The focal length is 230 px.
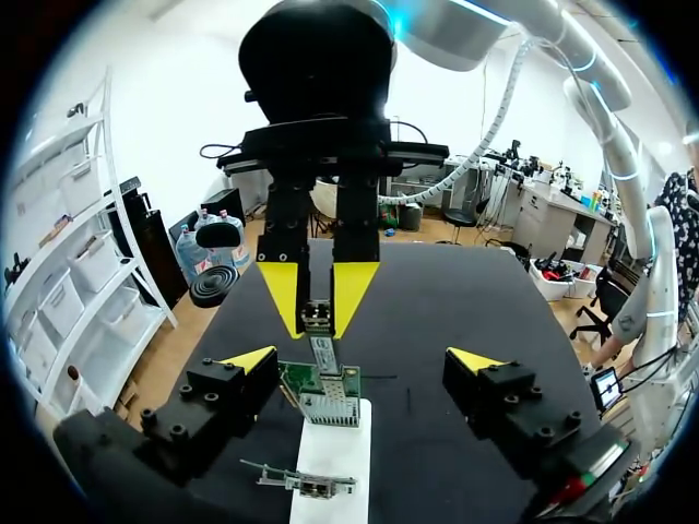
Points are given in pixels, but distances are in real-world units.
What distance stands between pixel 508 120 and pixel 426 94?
1102 mm

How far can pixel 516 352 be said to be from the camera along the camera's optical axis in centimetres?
29.8

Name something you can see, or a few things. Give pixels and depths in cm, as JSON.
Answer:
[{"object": "optical module", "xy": [318, 319], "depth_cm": 11.8}]

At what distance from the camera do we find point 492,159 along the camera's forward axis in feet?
6.558

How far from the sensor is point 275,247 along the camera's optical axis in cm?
12.6

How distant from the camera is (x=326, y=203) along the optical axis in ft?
5.650

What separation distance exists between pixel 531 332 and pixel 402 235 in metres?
2.059

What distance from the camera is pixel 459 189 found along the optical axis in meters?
2.524

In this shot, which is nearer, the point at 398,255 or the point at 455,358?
the point at 455,358

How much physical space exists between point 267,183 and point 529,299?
333.2 cm

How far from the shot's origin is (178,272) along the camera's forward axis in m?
1.407

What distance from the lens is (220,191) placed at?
2.225 meters

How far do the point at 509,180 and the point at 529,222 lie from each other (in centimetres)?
49.6

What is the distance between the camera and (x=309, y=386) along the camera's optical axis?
0.160 metres

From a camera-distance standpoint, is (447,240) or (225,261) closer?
(225,261)

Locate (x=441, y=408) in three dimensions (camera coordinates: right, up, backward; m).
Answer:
(0.105, -0.183, -0.242)

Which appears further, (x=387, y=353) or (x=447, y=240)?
(x=447, y=240)

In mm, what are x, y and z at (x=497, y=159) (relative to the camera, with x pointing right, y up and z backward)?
(1432, 1116, -1893)
